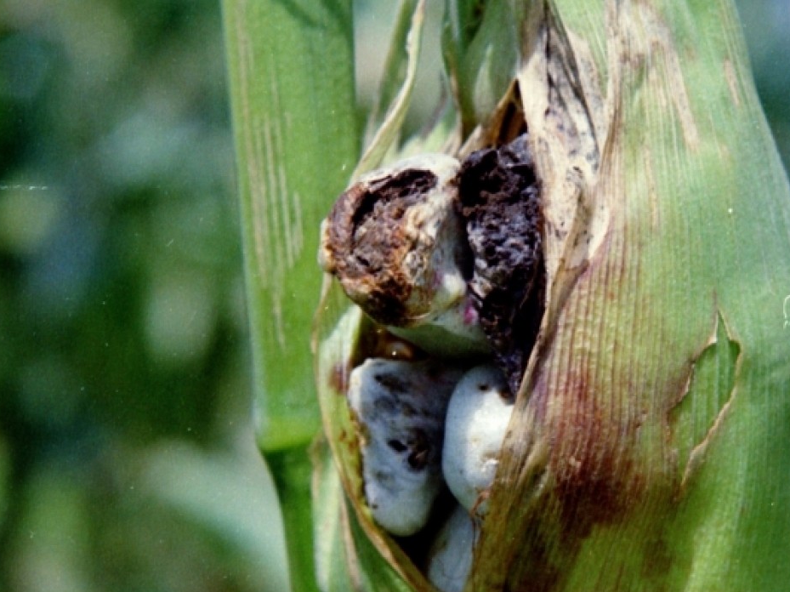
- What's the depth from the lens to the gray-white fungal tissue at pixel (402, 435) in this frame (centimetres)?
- 16.9 centimetres.
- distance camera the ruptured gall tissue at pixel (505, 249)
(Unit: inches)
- 6.4 inches.
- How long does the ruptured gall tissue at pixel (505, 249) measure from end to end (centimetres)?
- 2.6 centimetres.
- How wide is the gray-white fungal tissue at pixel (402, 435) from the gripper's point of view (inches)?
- 0.3 inches.
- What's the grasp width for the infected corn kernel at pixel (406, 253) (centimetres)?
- 1.3 centimetres.
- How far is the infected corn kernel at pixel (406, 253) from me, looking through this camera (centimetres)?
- 15.7 centimetres.
